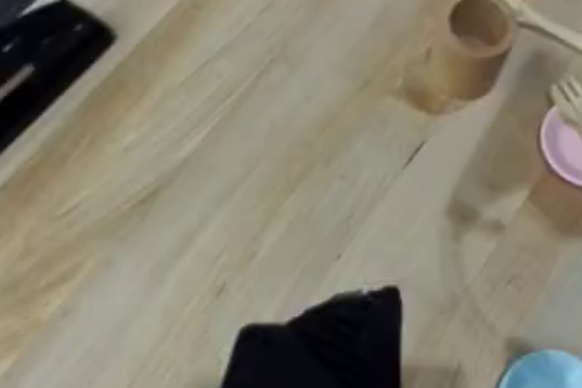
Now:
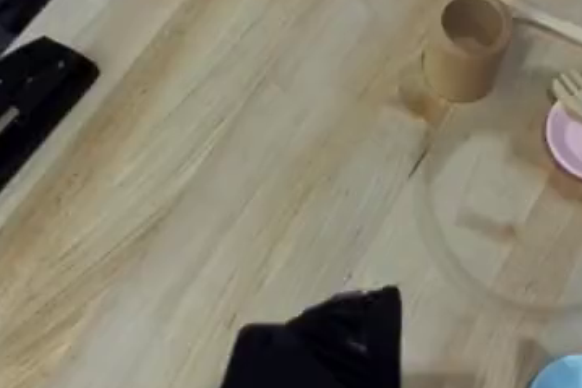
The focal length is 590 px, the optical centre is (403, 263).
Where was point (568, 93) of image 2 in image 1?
[565, 99]
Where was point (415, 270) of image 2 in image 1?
[402, 256]
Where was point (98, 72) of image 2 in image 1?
[114, 38]
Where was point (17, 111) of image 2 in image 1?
[32, 68]
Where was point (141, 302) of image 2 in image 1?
[136, 264]
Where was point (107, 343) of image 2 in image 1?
[100, 300]
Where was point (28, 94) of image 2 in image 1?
[43, 54]
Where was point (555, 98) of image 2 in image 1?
[552, 103]
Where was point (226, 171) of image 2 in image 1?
[228, 145]
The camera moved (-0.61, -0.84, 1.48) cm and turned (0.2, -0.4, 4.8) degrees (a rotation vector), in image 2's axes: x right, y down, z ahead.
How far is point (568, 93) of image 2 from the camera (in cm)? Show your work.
In image 1: (565, 99)
Lens distortion: small
Without the rotation = (565, 99) rotated by (-0.2, 0.4, -4.8) degrees = (555, 88)
Shift in x = 555 - 568 = -13 px
Pixels from centre = 555 - 403 = 152 px
Depth = (focal length * move right - pixels from centre * move ahead) / shift = (590 * (-0.61) - 152 * 1.48) / (-13) = (-359.9 - 224.96) / (-13) = -584.86 / (-13) = 45.0 cm
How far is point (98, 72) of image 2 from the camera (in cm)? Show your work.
In image 1: (114, 38)
Lens distortion: small
Without the rotation = (114, 38) rotated by (-0.2, 0.4, -4.8) degrees = (102, 66)
Shift in y = 66 - 72 = -6 px, too small to triangulate
Depth by eye ~ 44.7 cm
